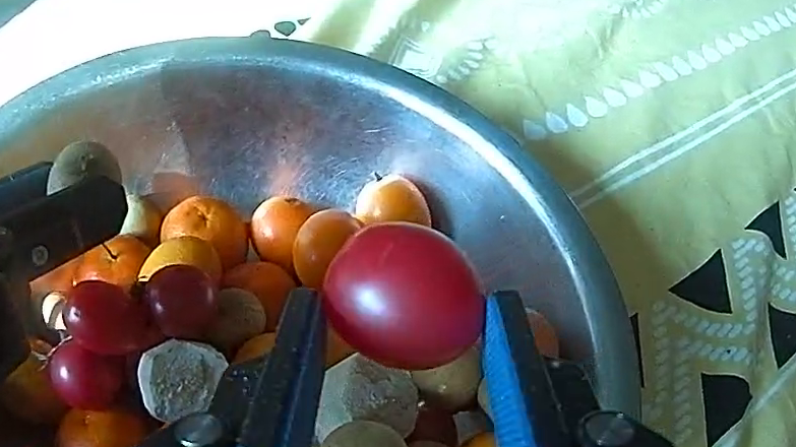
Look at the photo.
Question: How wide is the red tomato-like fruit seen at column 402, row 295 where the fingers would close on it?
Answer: 3.0 cm

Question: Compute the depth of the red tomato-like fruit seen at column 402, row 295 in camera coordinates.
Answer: 10.8 cm

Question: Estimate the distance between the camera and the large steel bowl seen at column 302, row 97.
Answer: 27.7 cm

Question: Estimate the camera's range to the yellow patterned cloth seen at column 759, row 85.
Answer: 39.0 cm

